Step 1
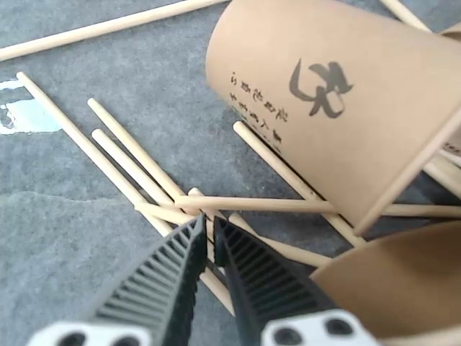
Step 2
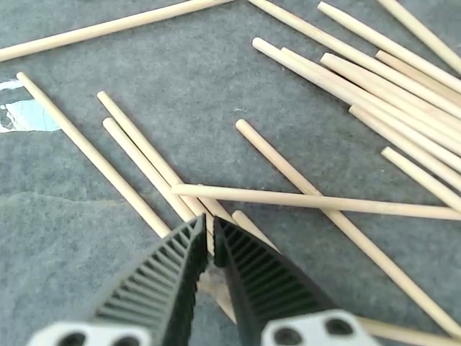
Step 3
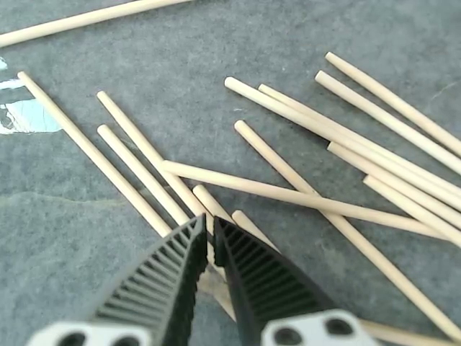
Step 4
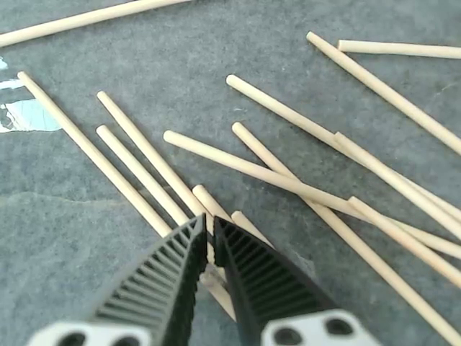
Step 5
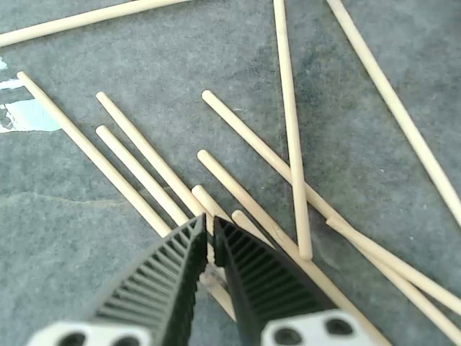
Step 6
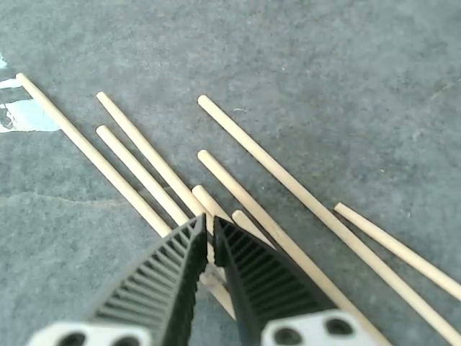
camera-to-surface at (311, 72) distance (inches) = 7
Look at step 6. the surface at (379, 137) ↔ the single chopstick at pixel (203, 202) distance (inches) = 4
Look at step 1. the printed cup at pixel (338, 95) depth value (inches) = 4
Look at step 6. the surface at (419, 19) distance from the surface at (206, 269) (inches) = 7
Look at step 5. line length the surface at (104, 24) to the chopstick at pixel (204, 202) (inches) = 4
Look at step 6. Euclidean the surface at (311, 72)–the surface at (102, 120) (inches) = 4
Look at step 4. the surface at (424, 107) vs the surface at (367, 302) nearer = surface at (367, 302)
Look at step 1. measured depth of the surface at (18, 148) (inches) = 6
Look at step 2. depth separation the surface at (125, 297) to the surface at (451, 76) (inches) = 3
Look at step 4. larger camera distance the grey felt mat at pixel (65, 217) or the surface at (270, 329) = grey felt mat at pixel (65, 217)
